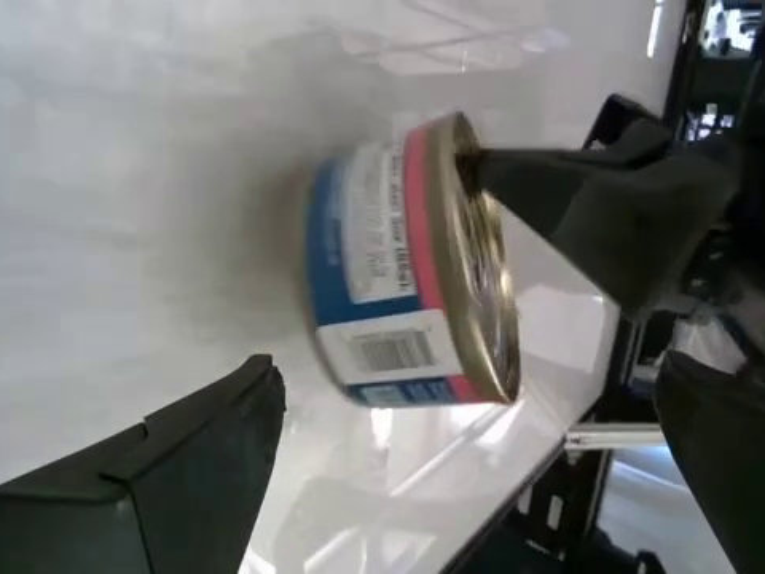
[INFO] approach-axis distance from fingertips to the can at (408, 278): 34 millimetres.
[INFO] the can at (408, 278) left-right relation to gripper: Left.
